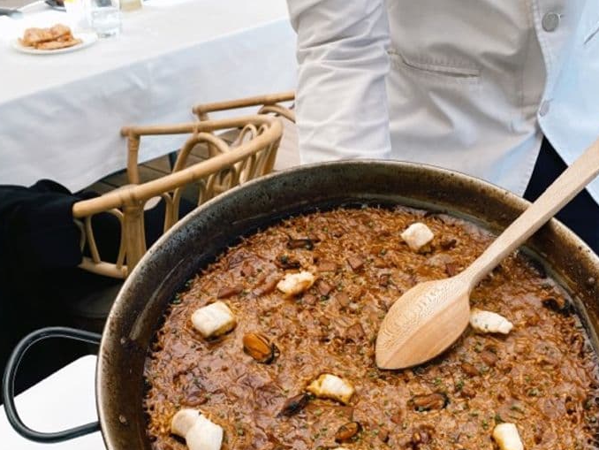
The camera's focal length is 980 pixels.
### Camera-to-point at (19, 256) range?
The camera is 1297 millimeters from the point at (19, 256).

### checking depth order, the white plate at (59, 51) or the point at (368, 174) nearer the camera?
The point at (368, 174) is closer to the camera.

### In this photo, does the wooden spoon lie less than 370 millimeters from the point the shot was taken from? Yes or no?
no

### How far away does the point at (265, 73) sit from the point where this was shot?
The depth is 2036 millimeters.

